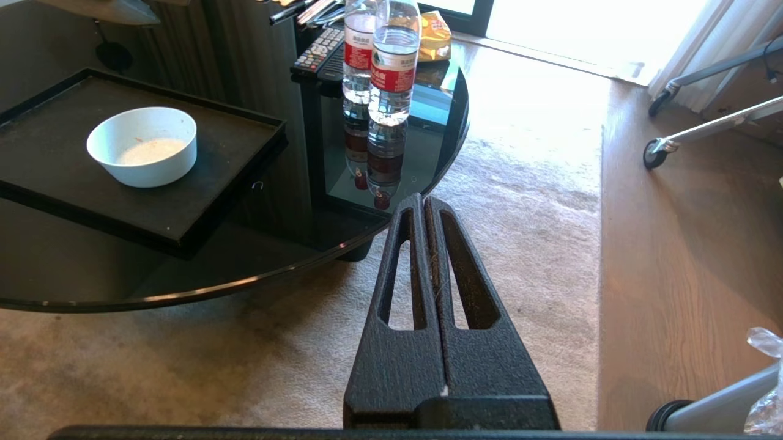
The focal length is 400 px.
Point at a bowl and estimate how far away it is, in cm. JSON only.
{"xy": [142, 141], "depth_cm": 52.7}
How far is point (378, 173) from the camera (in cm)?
54.2
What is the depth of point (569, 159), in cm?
132.6
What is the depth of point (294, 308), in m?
0.879
